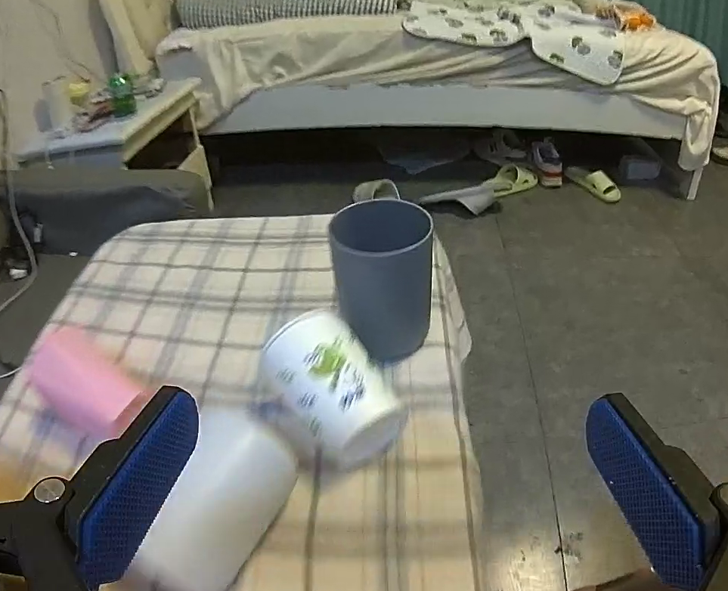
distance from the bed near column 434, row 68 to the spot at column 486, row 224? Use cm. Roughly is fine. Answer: 51 centimeters
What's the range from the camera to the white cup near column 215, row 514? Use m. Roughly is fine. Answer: 0.20 meters
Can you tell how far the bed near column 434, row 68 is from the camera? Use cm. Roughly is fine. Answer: 128 centimeters
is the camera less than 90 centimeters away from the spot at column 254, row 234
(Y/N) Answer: Y
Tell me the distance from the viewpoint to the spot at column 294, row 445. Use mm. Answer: 299 millimeters
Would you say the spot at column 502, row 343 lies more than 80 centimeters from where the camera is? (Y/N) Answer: Y
